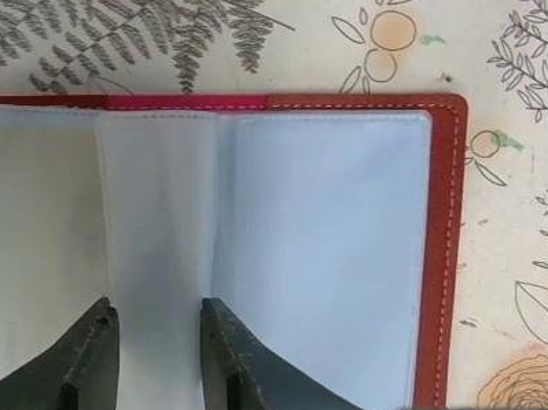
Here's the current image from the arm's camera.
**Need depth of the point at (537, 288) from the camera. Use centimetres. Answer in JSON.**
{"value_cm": 19.7}

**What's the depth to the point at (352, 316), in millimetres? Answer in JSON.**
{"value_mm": 177}

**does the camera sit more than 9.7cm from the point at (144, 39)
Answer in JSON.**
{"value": true}

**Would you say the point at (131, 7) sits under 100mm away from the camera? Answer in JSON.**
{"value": false}

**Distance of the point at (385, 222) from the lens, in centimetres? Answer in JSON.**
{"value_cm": 17.7}

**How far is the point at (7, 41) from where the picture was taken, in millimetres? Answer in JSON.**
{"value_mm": 157}

